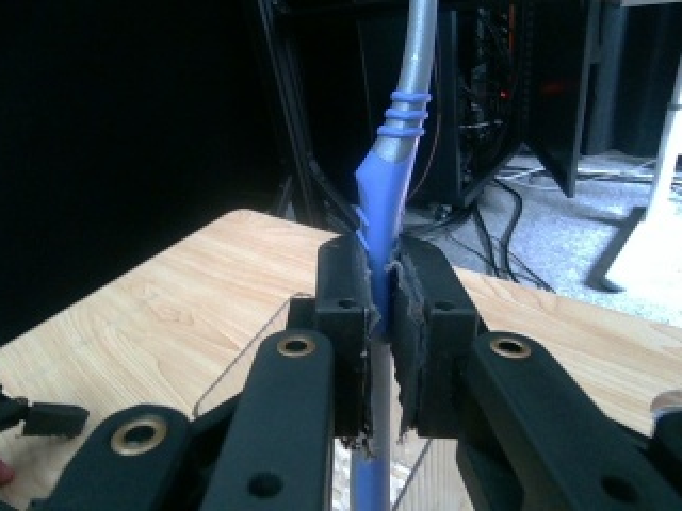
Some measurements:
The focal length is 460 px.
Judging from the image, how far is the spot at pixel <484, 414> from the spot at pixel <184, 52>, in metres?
1.290 m
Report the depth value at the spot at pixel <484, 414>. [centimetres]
6.7 cm
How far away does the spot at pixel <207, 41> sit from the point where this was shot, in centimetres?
120.8 cm
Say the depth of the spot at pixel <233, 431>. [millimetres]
55 mm
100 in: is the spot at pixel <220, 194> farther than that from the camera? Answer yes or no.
no
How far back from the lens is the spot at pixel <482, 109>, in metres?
1.712 m
